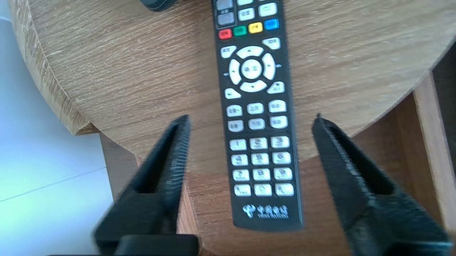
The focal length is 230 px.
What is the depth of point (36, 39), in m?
0.237
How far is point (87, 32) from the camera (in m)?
0.223
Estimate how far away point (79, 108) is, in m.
0.235
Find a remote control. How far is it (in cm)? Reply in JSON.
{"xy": [249, 20], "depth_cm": 16.0}
